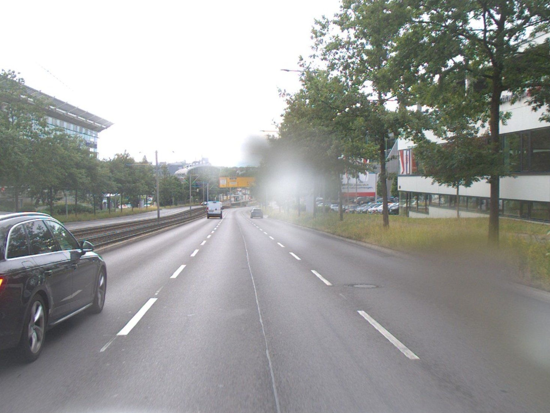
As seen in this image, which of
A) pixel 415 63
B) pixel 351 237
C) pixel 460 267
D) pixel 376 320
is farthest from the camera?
pixel 351 237

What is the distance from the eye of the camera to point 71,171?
73299 millimetres

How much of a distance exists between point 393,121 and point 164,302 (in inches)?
631

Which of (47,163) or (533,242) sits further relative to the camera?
(47,163)

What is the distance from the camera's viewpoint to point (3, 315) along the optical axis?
517 cm

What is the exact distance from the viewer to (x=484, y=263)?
13.8 m

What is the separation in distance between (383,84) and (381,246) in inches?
315

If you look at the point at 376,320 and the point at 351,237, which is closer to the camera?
the point at 376,320

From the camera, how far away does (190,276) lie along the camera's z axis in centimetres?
1341

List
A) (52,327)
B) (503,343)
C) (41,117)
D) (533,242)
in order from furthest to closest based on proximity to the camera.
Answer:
(41,117) → (533,242) → (503,343) → (52,327)

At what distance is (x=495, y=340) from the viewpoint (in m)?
7.15

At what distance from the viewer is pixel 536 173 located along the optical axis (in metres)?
35.7

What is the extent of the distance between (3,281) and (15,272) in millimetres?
262

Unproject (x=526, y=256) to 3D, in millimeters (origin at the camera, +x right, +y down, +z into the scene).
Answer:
(5104, 971, 12411)

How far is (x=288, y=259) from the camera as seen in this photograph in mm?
18065

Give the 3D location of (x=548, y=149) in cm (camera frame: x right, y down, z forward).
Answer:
(1753, -348, 3923)

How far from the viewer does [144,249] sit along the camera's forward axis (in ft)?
71.2

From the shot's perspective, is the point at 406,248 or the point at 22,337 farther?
the point at 406,248

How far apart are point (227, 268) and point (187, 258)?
345cm

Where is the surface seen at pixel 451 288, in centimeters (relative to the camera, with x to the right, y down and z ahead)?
(343, 151, 1186)

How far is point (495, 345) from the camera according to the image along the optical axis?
6875 millimetres

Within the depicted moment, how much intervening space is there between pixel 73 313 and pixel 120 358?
1.40 metres

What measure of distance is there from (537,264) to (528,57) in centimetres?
585
